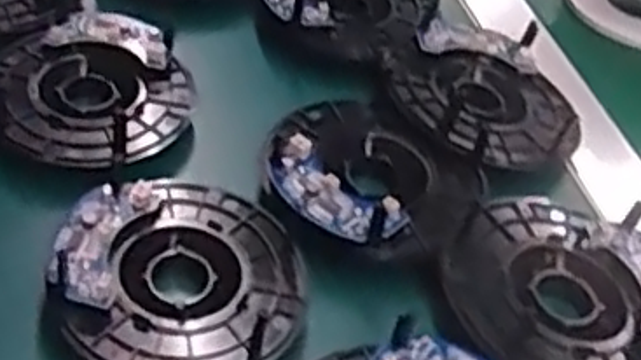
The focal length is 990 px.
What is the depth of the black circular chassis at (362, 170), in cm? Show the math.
Opposite edges: (273, 128), (456, 231)
Actual size ≈ 9.4 cm
Size in pixels = sqrt((456 - 273)^2 + (231 - 128)^2) = 210 px
Distance = focal length * actual size / size in pixels = 990 * 9.4 / 210 = 44.3 cm
